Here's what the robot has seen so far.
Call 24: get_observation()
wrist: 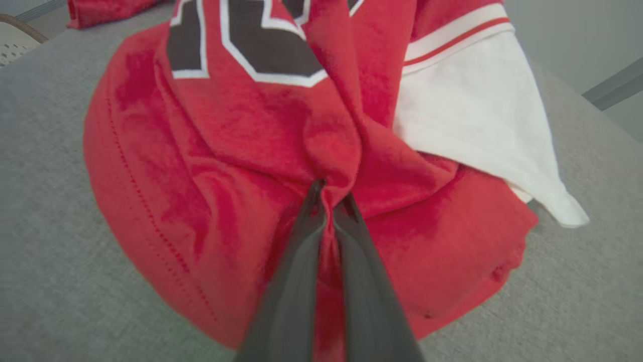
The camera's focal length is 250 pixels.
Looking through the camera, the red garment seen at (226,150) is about 91 millimetres away.
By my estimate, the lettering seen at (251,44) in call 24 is 85 millimetres from the camera.
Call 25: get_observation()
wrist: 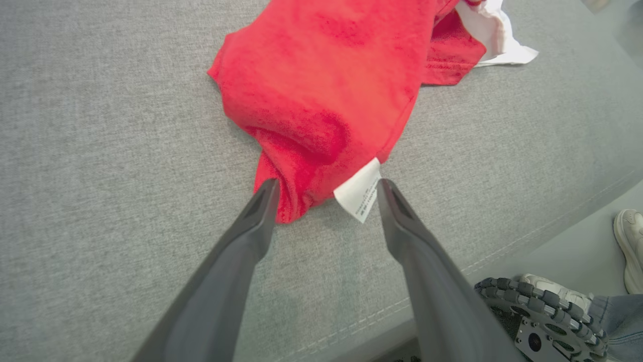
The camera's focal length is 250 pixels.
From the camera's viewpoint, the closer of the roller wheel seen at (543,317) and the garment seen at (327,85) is the garment.
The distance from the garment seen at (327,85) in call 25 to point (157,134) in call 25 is 97 millimetres.
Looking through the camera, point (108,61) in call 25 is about 138 millimetres away.
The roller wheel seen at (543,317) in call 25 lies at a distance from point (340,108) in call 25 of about 436 millimetres.
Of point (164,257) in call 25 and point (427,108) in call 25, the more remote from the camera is point (427,108) in call 25.
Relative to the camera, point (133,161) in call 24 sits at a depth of 100 millimetres.
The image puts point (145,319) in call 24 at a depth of 92 millimetres.
